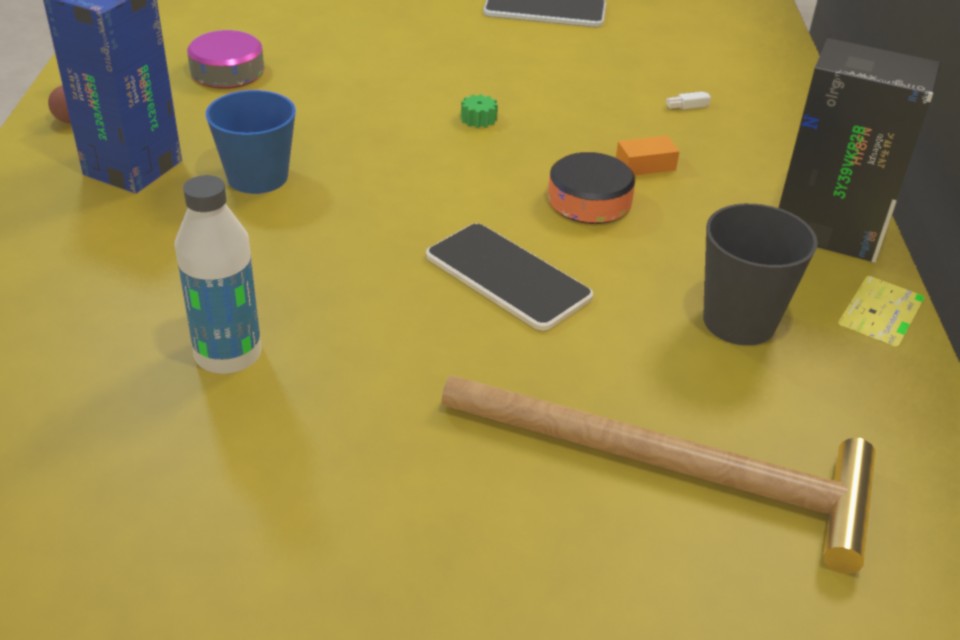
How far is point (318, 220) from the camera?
41.60 inches

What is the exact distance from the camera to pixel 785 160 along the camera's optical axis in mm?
1177

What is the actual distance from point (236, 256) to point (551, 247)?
33.1 centimetres

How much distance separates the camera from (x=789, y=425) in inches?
34.17

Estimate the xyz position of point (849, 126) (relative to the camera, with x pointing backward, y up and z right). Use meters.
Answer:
(-0.971, 0.172, 0.328)

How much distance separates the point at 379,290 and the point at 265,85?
0.402 meters

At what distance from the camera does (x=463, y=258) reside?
1006 millimetres

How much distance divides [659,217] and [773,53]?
1.369ft

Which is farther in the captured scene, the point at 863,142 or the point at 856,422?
the point at 863,142

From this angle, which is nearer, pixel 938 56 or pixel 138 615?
pixel 138 615

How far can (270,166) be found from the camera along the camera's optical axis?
1067 millimetres

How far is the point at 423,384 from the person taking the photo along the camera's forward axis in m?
0.887

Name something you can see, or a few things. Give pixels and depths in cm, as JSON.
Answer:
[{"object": "gear", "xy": [479, 111], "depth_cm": 118.9}, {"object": "bottle", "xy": [217, 280], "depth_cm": 82.7}]

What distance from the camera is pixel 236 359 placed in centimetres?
88.2

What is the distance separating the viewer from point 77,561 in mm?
741

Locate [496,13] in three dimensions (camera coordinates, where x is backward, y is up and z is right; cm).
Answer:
(-141.6, 39.7, 2.1)

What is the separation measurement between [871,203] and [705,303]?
199 millimetres

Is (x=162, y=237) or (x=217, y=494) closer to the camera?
(x=217, y=494)
